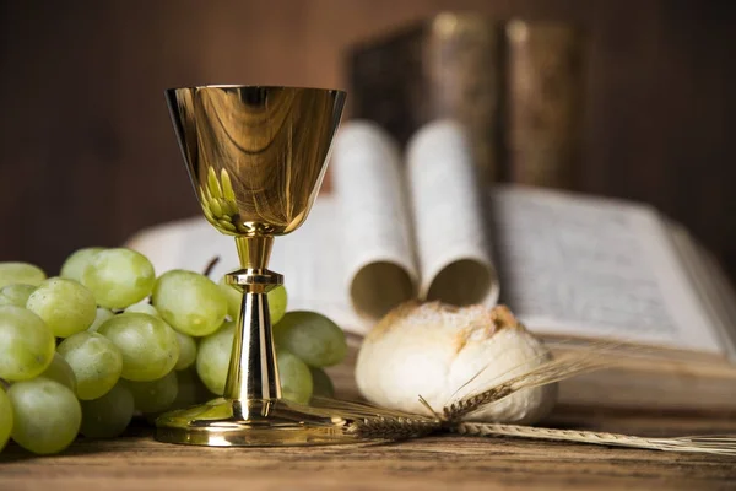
Question: Give me the direct distance from the curled page at x=373, y=220 to the chalice base at x=254, y=425.
Answer: 32.5 cm

Question: Give me the direct distance from the green grape at x=142, y=345 to the golden chalice at x=254, y=209.
Answer: 6.8 cm

Question: What's the actual width across the curled page at x=373, y=220?
Answer: 4.1 cm

Question: Jaw opening for the green grape at x=142, y=345?
Answer: 2.7 cm

Question: If you measured the chalice base with a tape, what would you get along its longest side?
Answer: 7.8 cm

Question: What is the longest dimension of the golden chalice?
Answer: 13.6 cm

